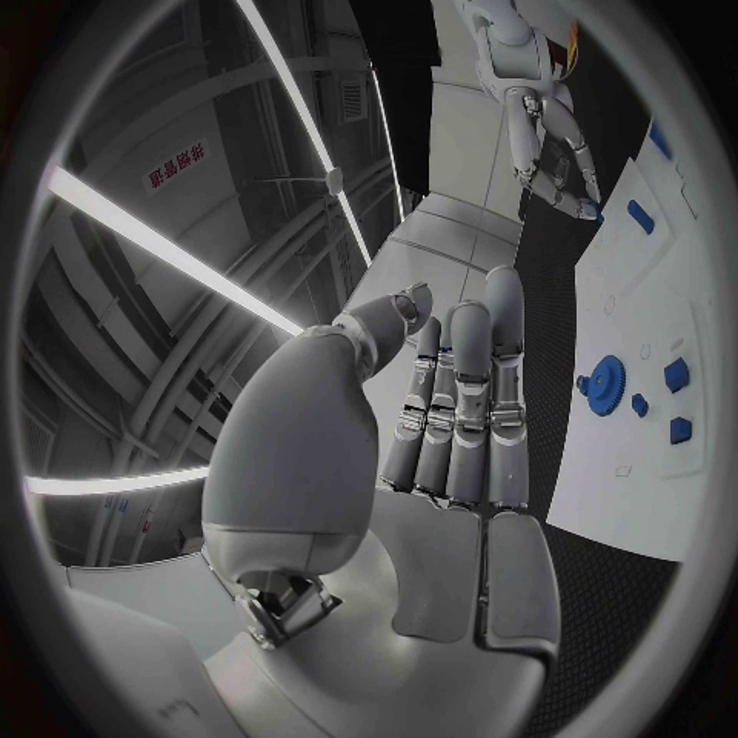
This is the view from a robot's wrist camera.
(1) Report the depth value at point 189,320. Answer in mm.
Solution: 1399 mm
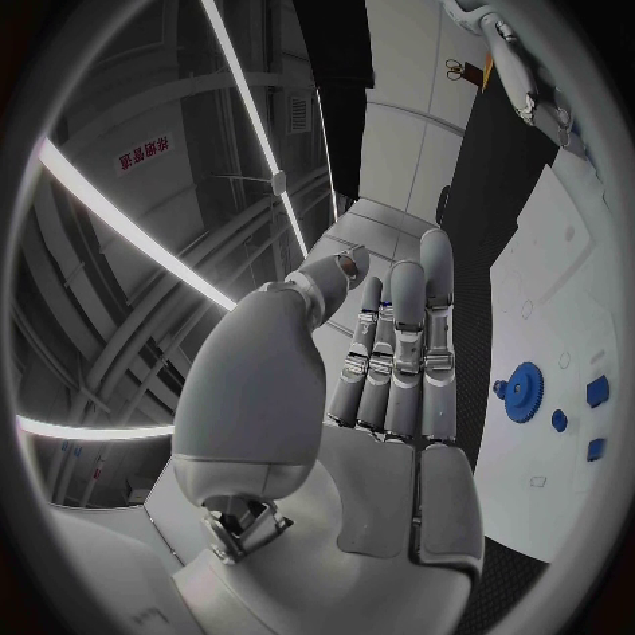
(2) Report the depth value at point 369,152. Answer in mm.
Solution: 1451 mm
